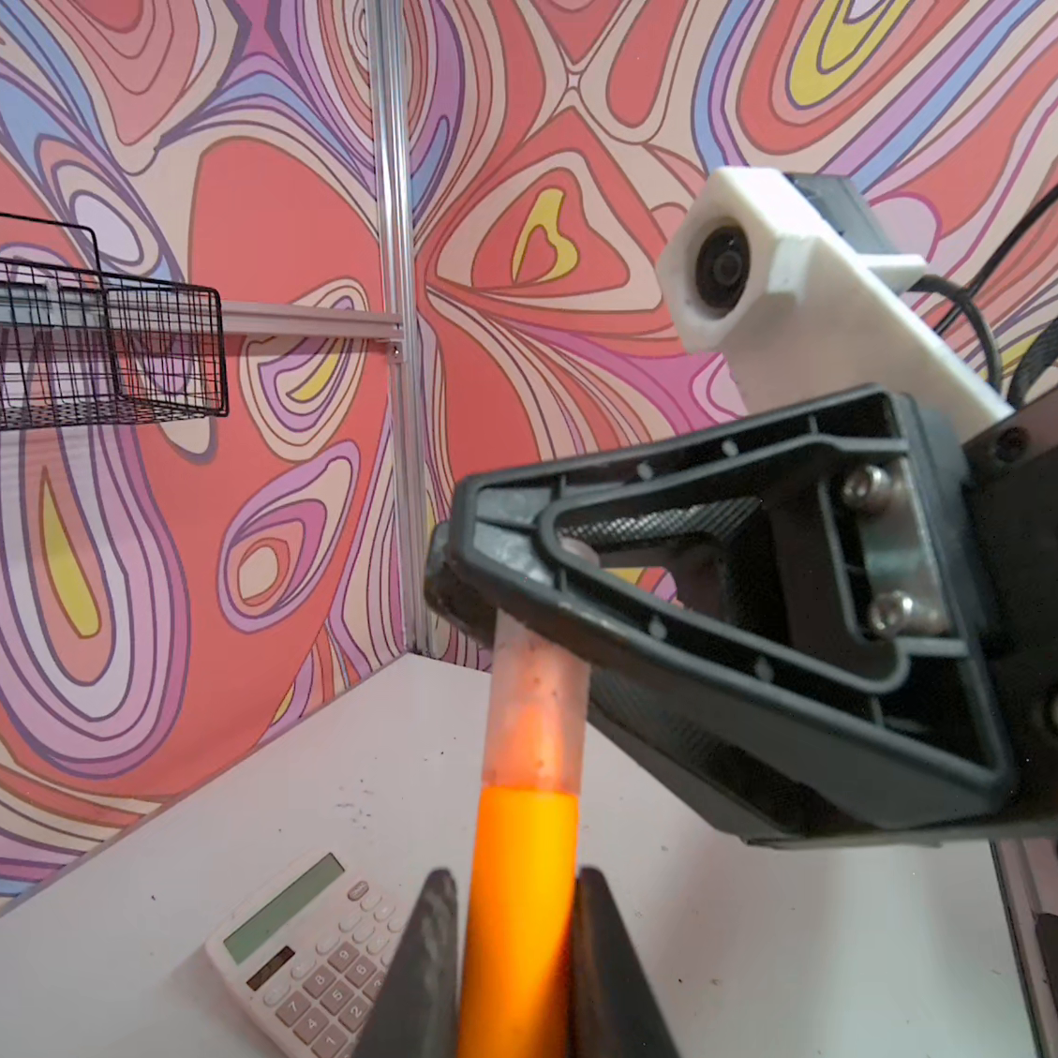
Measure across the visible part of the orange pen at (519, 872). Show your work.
Real size ≈ 1.4 cm
Edge pixels: (472, 870), (576, 876)
Size in pixels = √((576 − 472)² + (876 − 870)²) = 104 px
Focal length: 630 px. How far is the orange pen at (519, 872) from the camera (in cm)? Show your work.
Depth = focal length × real size / size in pixels = 630 × 1.4 / 104 = 8.5 cm
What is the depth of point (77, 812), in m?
0.590
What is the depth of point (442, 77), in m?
0.800
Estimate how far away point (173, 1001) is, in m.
0.436
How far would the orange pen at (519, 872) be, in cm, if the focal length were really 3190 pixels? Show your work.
Depth = focal length × real size / size in pixels = 3190 × 1.4 / 104 = 42.9 cm
